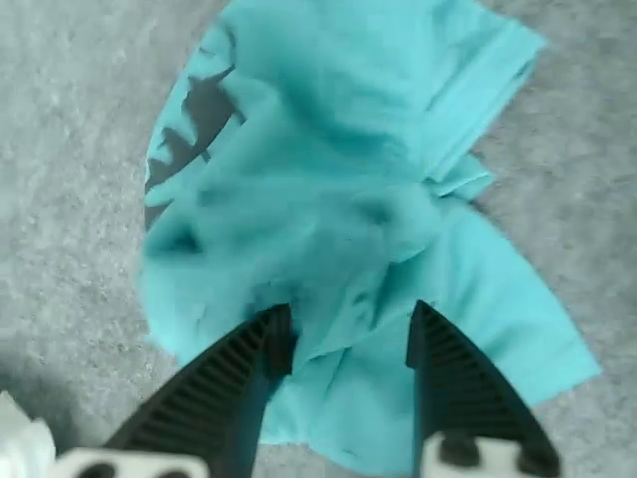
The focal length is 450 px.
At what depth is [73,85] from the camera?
0.22 metres

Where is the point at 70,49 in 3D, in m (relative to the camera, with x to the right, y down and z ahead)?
(-0.118, -0.090, 0.215)

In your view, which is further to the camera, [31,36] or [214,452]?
[31,36]

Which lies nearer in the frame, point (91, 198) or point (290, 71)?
point (290, 71)

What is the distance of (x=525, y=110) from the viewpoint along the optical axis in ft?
0.63

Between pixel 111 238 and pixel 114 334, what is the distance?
0.159ft

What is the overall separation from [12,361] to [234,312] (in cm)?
16.4

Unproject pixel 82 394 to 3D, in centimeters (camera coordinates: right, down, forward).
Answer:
(-12.1, 8.0, 23.2)

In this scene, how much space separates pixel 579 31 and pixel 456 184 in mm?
81

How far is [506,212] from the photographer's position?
0.20m

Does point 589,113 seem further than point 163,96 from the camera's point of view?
No

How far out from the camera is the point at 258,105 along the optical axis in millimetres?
168

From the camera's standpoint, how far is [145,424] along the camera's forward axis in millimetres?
84

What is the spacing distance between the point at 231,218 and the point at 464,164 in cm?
9.8

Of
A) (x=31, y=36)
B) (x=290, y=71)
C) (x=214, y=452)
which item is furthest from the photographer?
(x=31, y=36)

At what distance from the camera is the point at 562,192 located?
7.64 inches

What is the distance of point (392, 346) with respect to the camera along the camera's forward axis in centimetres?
19.0

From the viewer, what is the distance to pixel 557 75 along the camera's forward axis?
7.46 inches

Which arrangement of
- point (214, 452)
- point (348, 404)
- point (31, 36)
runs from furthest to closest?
point (31, 36) → point (348, 404) → point (214, 452)

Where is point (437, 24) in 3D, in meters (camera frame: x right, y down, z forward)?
(0.047, -0.084, 0.179)

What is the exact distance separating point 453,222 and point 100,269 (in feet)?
0.55

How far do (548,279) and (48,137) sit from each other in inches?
9.55

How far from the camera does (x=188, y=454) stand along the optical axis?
7.9 centimetres
